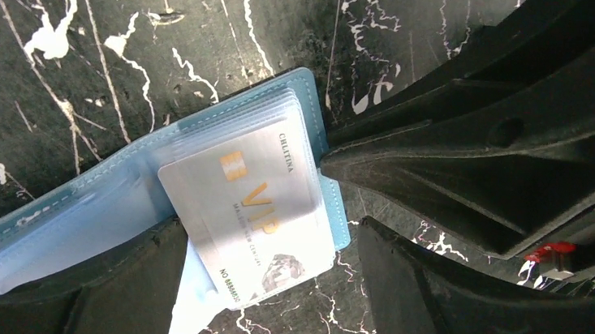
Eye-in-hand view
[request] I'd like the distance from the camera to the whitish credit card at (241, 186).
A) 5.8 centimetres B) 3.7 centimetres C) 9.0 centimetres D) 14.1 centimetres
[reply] D
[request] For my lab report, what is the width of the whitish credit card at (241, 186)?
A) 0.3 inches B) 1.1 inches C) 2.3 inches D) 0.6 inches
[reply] C
